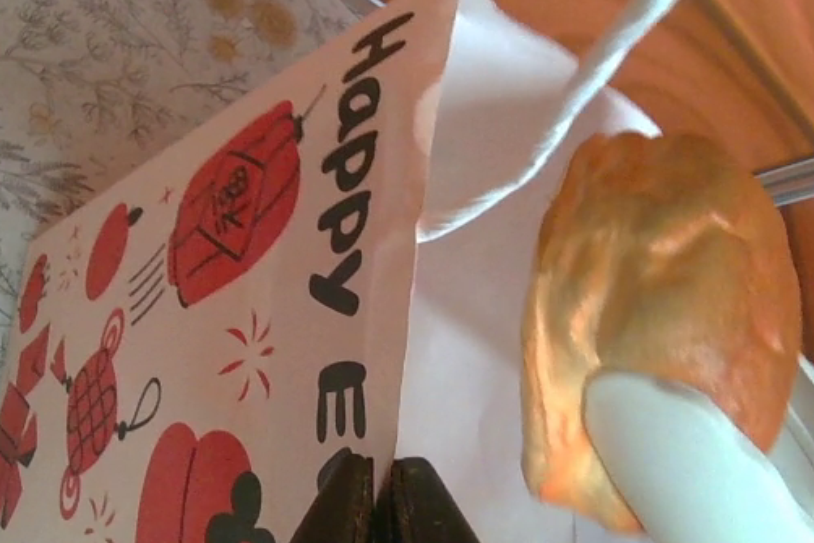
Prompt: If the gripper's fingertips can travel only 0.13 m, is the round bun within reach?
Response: yes

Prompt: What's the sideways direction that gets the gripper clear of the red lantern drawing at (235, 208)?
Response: right

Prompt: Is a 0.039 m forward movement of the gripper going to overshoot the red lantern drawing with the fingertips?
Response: no

